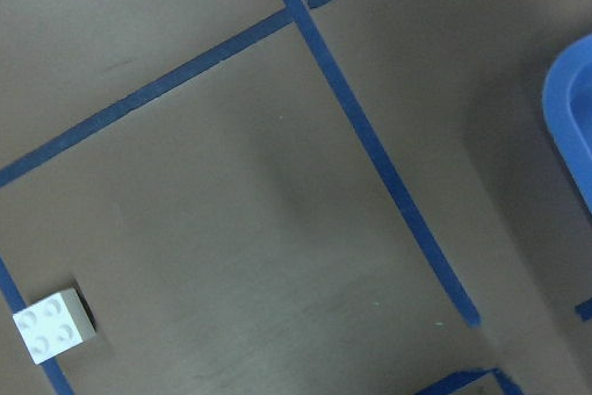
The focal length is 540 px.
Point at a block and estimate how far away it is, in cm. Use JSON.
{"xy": [56, 324], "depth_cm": 32.2}
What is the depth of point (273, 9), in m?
0.330
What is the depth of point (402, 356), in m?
0.324
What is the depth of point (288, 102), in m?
0.329
